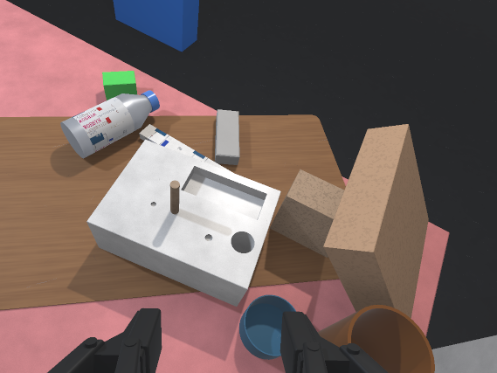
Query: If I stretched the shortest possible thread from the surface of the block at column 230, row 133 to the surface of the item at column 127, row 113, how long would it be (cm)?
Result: 8.8 centimeters
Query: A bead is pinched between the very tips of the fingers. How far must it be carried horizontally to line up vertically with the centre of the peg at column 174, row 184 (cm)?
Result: 15.2 centimeters
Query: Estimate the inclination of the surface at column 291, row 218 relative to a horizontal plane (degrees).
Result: 90°
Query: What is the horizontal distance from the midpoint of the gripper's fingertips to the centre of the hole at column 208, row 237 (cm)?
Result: 11.9 centimeters
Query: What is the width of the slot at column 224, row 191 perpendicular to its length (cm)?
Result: 3.8 centimeters
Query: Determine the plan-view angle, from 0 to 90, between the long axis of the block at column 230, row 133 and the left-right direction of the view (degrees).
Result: 88°
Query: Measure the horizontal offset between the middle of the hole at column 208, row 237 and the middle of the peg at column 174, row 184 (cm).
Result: 4.8 centimeters
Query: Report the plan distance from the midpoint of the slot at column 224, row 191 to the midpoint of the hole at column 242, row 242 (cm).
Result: 6.4 centimeters
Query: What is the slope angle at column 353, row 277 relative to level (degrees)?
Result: 90°
